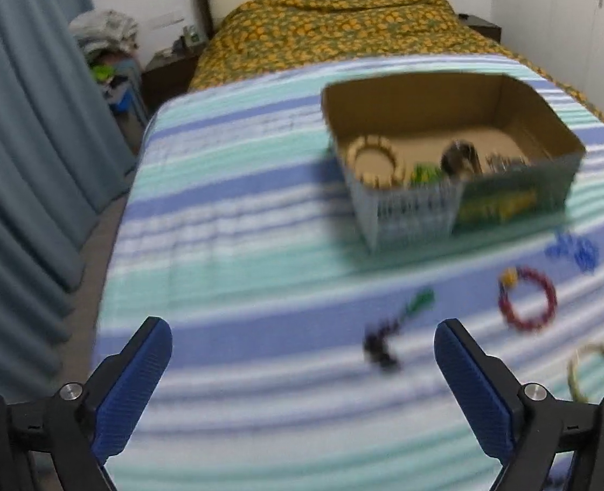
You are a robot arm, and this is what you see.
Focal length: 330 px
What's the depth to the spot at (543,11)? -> 144.5 cm
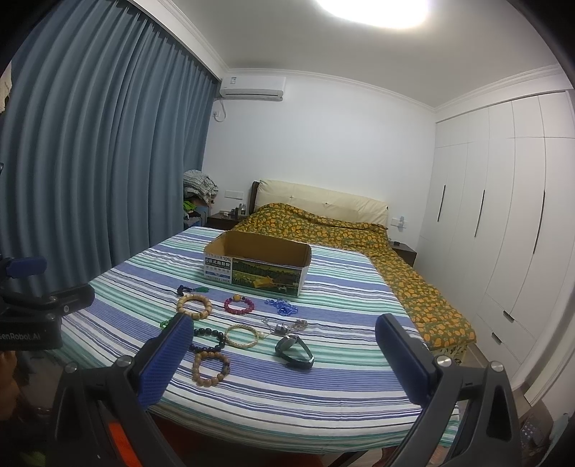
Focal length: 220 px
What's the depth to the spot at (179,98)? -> 162.5 cm
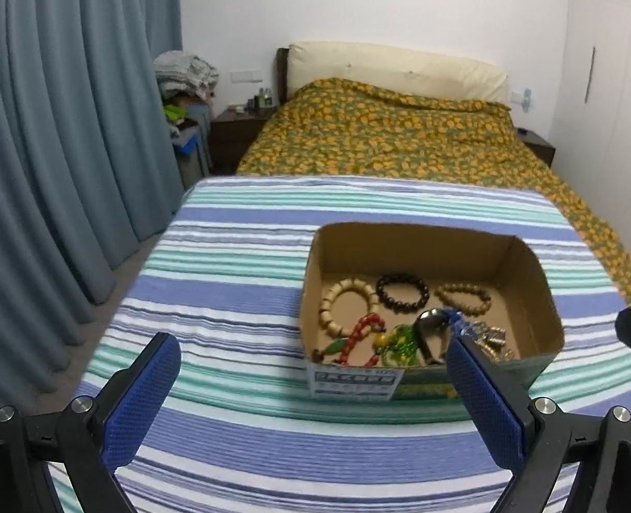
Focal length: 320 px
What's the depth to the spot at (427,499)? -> 22.6 cm
